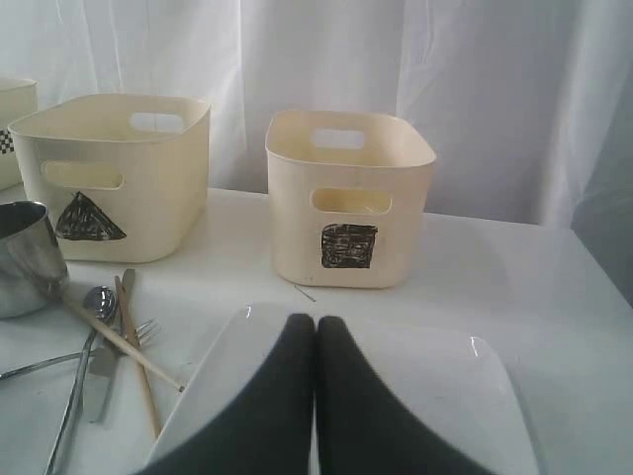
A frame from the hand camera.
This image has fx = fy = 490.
> To slide the spoon @ <100, 299> toward the centre of the photo, which side of it should I push, right or left?
left
> If the big white plate @ <447, 375> is the target, which direction of camera turn would worsen the aim, left or right?
left
